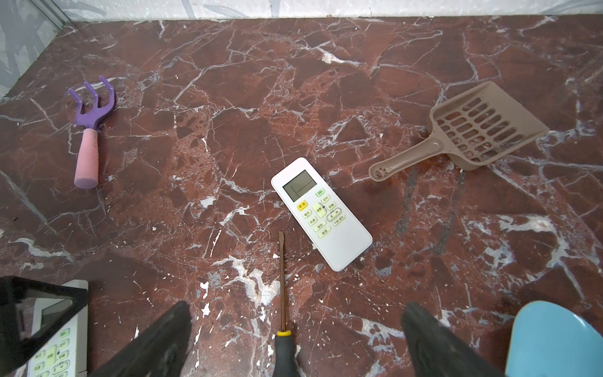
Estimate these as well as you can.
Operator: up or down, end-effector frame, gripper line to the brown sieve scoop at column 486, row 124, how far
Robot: Roughly 0.036 meters up.
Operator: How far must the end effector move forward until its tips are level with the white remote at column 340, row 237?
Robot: Close to 0.124 meters.
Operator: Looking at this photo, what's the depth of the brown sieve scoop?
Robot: Maybe 0.269 meters.
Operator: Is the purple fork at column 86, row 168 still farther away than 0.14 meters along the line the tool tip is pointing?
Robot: Yes.
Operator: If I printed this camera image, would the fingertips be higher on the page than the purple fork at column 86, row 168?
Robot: No.
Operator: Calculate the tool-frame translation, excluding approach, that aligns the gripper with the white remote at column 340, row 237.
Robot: The gripper should go 0.053 meters right and 0.061 meters down.
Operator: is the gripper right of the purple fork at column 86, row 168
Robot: Yes.
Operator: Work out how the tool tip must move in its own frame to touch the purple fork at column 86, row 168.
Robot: In the tool frame, the offset from the fingertips to the purple fork at column 86, row 168 is 0.306 meters left, 0.028 meters down and 0.239 meters forward.
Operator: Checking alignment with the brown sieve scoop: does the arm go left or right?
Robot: I'm going with right.
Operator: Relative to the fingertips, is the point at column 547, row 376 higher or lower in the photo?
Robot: In the photo, the point at column 547, row 376 appears lower than the fingertips.
